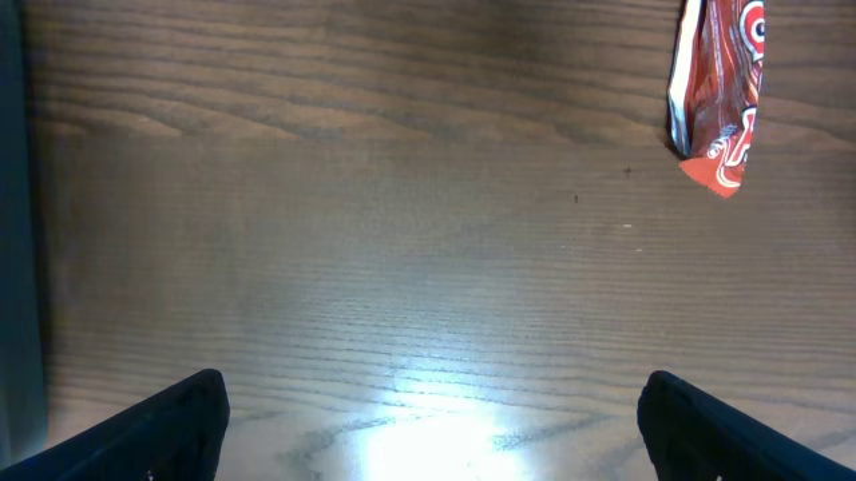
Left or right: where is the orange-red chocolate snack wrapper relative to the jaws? Right.
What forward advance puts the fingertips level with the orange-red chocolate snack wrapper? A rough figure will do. 22 centimetres.
